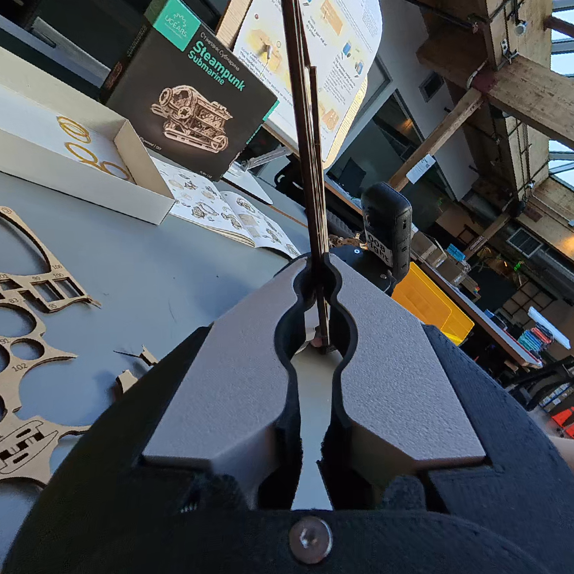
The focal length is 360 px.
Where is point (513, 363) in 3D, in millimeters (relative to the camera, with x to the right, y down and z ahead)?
(1137, 383, 1668)

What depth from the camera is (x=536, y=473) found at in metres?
0.057

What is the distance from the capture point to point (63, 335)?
205mm

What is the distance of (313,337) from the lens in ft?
1.168

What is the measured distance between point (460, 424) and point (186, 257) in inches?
12.93

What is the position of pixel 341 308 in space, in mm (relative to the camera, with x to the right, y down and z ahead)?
(16, 6, 101)

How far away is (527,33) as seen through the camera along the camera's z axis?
166.49 inches

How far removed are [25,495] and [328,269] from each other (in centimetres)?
13.9

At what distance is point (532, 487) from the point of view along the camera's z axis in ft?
0.182

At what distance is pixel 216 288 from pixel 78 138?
0.221m

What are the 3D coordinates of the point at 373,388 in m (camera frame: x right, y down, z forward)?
(0.019, 0.022, 0.076)

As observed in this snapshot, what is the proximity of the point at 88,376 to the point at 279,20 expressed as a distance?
62.2cm

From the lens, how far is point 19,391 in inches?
6.65

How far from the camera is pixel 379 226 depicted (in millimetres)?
310

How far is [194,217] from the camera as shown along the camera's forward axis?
0.444m

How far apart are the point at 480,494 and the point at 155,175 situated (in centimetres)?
40.0

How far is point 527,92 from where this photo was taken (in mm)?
4220
